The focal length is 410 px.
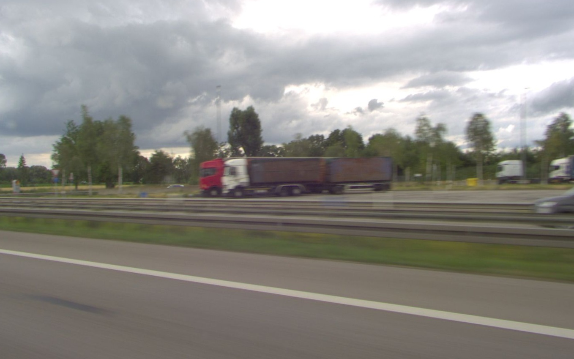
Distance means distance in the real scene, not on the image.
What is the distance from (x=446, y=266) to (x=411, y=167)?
63.9 m

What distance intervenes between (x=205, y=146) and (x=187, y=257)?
45.2 meters

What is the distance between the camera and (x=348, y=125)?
216 ft

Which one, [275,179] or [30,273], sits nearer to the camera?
[30,273]

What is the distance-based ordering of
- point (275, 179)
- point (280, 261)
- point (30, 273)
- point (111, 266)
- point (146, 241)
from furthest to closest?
point (275, 179)
point (146, 241)
point (280, 261)
point (111, 266)
point (30, 273)

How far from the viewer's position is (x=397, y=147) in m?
57.5

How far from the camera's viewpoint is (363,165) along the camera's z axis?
43.9 meters

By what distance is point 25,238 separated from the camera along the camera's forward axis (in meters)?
12.2

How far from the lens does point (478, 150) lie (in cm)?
5210

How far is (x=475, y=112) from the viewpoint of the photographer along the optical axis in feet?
166

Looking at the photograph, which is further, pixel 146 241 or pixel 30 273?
pixel 146 241

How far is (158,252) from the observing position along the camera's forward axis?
31.6 ft

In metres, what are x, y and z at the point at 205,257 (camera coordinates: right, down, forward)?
(-1.76, 1.62, 8.83)

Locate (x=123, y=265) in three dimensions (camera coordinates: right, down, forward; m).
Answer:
(-3.18, 1.61, 7.92)

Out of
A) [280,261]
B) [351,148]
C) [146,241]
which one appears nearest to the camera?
[280,261]

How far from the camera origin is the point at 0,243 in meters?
11.1

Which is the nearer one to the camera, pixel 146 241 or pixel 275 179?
pixel 146 241

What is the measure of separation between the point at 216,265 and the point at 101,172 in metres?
68.9

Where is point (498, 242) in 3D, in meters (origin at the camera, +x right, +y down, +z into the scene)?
(3.77, 1.08, 7.62)

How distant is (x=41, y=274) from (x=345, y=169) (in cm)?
3793

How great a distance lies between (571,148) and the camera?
72.6m

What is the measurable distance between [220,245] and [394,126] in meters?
50.5

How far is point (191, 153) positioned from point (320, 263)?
46.4 meters
